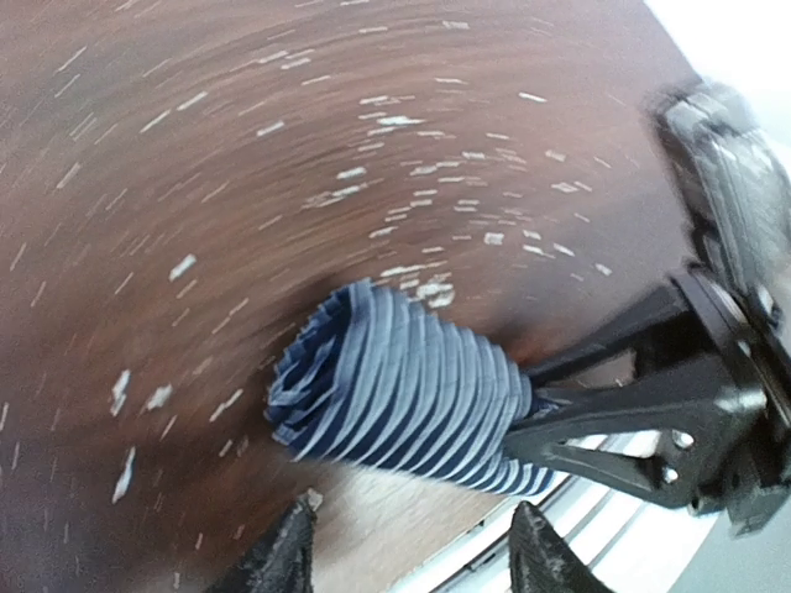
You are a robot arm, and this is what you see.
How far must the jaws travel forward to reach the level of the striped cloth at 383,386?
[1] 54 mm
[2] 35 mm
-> [2]
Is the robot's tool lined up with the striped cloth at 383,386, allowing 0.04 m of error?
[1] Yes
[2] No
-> [1]
